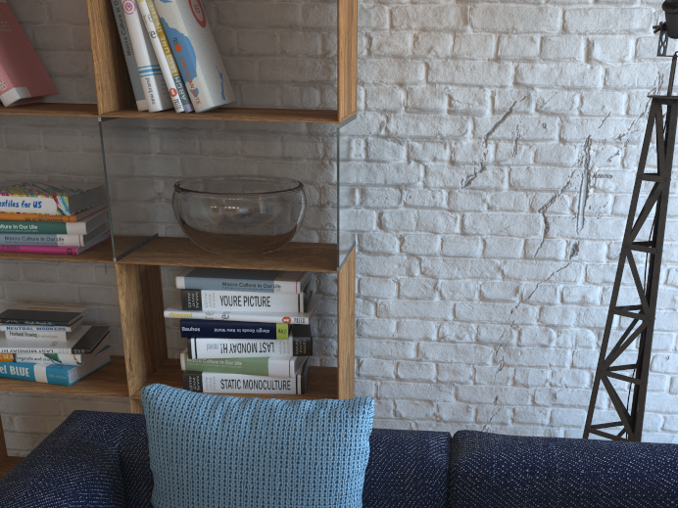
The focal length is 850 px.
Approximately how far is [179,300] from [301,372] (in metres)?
0.45

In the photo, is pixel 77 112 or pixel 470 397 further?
pixel 470 397

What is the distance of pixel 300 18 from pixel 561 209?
0.98 metres

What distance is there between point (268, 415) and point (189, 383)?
2.85 ft

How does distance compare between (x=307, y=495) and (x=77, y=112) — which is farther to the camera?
(x=77, y=112)

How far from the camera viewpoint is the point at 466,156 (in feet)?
9.04

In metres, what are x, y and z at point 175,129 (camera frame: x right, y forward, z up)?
(-0.52, 2.87, 0.38)

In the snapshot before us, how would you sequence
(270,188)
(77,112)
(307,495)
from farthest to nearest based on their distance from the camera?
(270,188) > (77,112) > (307,495)

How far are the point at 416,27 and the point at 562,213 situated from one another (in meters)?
0.71

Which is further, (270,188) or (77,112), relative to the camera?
(270,188)

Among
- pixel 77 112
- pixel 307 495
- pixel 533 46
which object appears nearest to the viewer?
pixel 307 495

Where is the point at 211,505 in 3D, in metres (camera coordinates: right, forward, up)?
(-0.28, 1.83, -0.55)

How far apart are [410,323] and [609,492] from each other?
3.77 feet

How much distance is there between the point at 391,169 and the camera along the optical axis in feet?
9.18

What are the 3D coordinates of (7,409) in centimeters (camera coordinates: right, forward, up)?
(-124, 320, -58)

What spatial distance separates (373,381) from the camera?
296 cm

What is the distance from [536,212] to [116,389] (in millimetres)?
1442

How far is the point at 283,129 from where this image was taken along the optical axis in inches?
111

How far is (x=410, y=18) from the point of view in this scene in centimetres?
270

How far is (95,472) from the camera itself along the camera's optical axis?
1906 millimetres

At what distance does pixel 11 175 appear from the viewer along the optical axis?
2.99 metres

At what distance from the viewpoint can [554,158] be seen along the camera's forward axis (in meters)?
2.72

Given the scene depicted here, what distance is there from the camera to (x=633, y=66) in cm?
263
